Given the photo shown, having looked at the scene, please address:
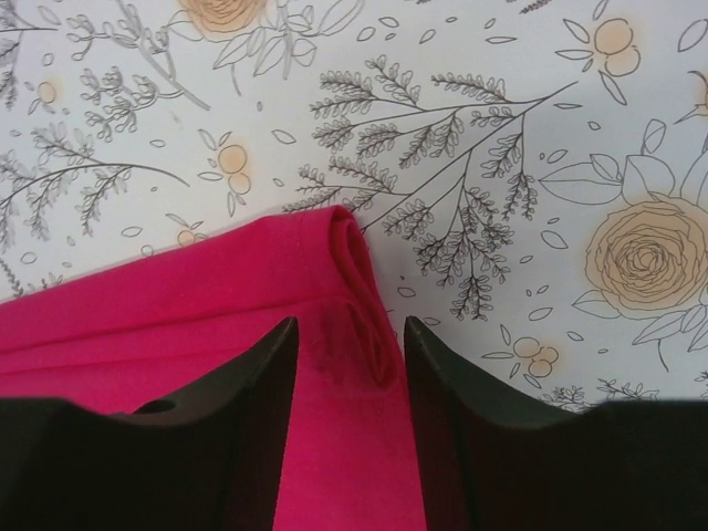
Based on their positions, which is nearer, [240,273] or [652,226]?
[652,226]

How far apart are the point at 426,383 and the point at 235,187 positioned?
0.116 m

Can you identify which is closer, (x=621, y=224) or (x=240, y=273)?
(x=621, y=224)

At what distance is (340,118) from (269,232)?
0.164 feet

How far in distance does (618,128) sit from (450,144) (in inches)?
2.09

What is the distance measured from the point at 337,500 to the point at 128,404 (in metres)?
0.110

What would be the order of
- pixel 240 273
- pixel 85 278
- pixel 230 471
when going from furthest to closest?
pixel 85 278
pixel 240 273
pixel 230 471

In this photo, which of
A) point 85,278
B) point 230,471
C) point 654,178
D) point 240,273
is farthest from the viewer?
point 85,278

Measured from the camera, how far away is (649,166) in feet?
0.456

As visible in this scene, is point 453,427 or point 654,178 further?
point 654,178

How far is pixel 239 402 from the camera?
0.079 metres

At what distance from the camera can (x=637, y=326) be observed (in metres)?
0.152

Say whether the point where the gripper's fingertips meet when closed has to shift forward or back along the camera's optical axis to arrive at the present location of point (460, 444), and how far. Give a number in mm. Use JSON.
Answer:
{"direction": "back", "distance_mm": 77}

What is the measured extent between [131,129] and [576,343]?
199 mm

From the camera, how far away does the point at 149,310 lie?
0.627 ft

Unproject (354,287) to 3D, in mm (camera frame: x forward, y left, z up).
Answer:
(159, 0, -6)

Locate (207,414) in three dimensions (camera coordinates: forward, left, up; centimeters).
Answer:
(6.7, 2.3, -2.2)

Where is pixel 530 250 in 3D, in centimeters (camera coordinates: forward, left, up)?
(15.5, -6.3, 0.7)

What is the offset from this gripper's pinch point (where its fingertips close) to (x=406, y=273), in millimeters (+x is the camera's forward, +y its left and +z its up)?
(19, -22, 18)

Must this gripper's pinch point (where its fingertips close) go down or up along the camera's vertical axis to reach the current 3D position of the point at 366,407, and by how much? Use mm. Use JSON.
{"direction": "down", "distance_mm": 39}

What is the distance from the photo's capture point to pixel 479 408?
7.3cm

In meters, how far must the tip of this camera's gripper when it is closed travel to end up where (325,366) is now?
0.032

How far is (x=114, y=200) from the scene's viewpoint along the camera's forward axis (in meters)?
0.195

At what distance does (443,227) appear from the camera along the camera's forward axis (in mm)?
161

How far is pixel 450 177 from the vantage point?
15.6cm

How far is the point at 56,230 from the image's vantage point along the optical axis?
0.681 ft

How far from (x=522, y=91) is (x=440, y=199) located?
0.044 metres
